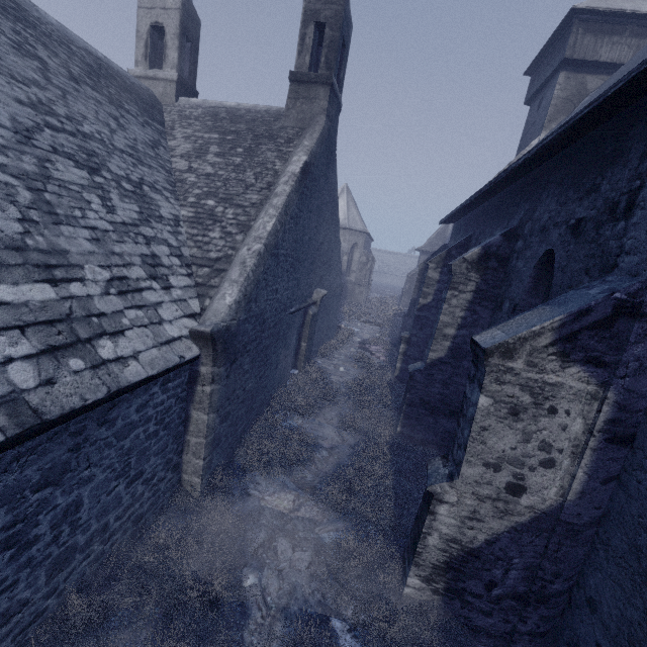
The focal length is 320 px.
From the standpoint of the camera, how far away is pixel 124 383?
11.9 ft

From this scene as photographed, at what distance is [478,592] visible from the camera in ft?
13.6

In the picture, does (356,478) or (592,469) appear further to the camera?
(356,478)

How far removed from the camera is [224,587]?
432 centimetres

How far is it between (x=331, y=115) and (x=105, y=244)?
818 cm

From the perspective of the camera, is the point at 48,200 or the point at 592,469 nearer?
the point at 592,469

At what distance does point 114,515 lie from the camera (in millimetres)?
4215

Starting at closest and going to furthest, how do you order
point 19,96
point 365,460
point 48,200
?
point 48,200 < point 19,96 < point 365,460

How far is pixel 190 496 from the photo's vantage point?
18.7 ft

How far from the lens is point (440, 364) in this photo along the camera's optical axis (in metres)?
7.97

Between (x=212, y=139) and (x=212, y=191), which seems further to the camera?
(x=212, y=139)

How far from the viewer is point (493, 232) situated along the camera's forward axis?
28.8ft

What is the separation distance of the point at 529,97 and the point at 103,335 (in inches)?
821

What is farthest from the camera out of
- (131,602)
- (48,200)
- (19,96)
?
(19,96)

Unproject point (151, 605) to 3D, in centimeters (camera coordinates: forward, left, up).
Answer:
(394, 210, -343)

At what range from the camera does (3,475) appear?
108 inches

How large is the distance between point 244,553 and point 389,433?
188 inches

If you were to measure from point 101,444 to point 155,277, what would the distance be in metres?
2.63

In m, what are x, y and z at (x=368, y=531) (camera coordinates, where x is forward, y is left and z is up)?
(5.62, -0.78, -3.61)

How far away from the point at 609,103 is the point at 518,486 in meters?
4.83

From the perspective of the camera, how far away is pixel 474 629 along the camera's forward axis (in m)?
4.24

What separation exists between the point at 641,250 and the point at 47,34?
1176cm

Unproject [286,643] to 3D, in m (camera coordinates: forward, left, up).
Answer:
(3.72, 0.42, -3.68)
